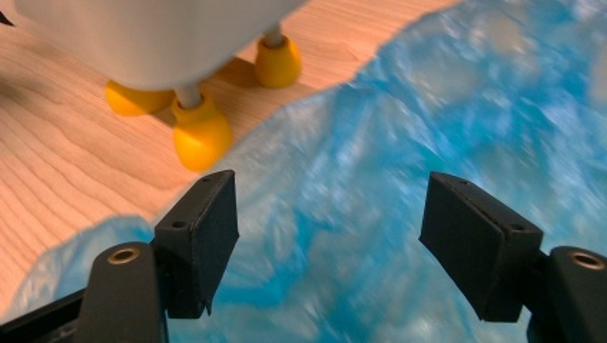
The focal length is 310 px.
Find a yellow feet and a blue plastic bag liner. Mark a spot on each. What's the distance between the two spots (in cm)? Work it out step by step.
Yellow feet: at (279, 59), depth ≈ 22.1 cm
Blue plastic bag liner: at (474, 100), depth ≈ 21.4 cm
Offset in the image plane ≈ 13.9 cm
Depth offset = 22.1 - 21.4 = 0.7 cm
Straight-line distance = sqrt(offset in the image plane^2 + depth offset^2) = sqrt(13.9^2 + 0.7^2) = 13.9 cm
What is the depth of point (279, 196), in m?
0.174
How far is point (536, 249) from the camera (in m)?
0.066
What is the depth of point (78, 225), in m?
0.167
